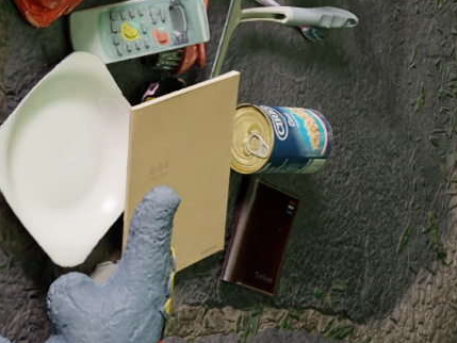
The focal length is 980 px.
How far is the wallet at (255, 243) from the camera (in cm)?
111.3
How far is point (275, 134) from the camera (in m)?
1.053
